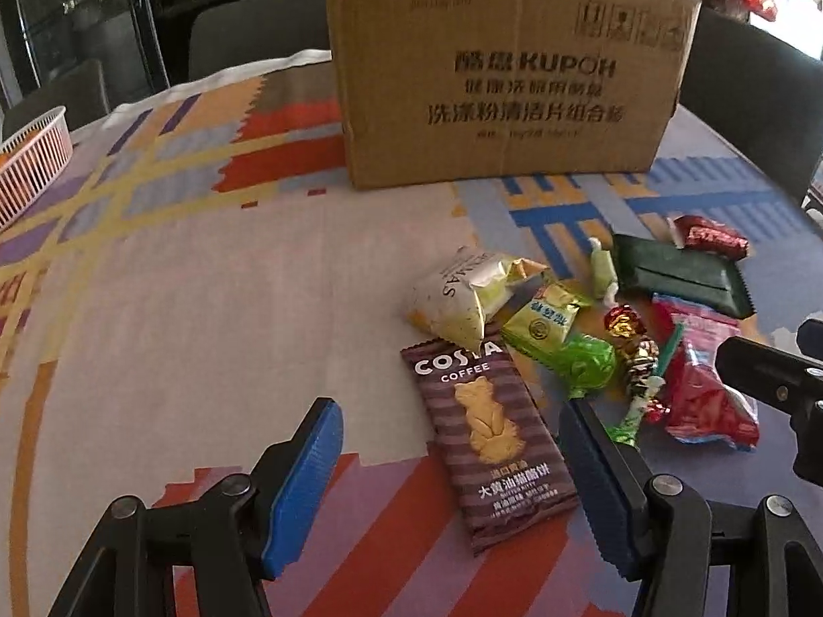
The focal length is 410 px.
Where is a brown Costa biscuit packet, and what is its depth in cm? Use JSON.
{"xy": [509, 474], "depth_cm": 13.8}
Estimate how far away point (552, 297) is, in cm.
18.7
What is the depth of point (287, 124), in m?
0.35
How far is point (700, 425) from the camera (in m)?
0.14
